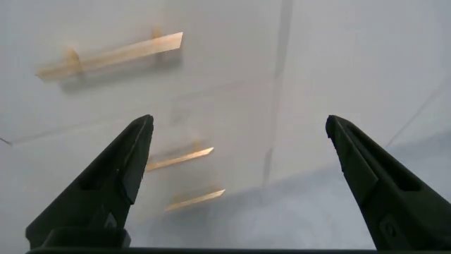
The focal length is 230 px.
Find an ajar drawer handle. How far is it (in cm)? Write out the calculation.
Pixel: (168, 42)
Opposite edges: (37, 75), (182, 37)
Apparent size = sqrt((182 - 37)^2 + (75 - 37)^2) = 150 px
Physical size: about 18.4 cm
Distance from the camera = focal length * physical size / apparent size = 230 * 18.4 / 150 = 28.2 cm
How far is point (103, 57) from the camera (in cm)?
29.0
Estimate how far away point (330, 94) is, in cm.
51.5
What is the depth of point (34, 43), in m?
0.253
